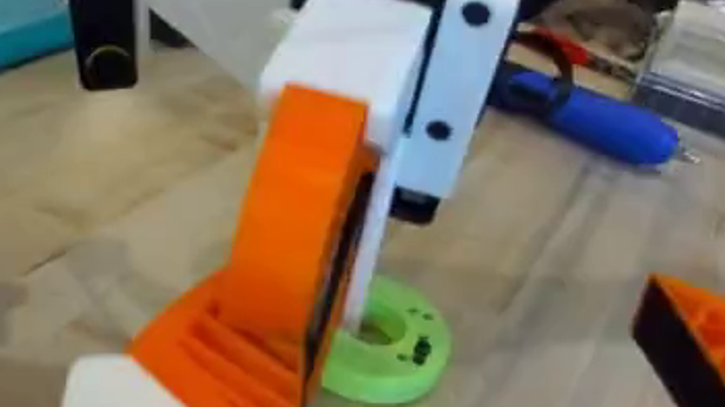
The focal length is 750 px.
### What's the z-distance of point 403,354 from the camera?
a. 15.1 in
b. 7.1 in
a. 15.1 in

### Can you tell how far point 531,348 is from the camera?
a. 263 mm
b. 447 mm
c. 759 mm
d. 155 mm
b. 447 mm

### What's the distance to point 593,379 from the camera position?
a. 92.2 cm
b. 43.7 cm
b. 43.7 cm

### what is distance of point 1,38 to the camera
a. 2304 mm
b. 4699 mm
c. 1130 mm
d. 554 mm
d. 554 mm

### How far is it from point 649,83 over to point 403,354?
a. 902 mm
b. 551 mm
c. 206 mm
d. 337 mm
b. 551 mm

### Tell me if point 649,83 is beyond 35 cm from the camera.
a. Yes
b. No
a. Yes

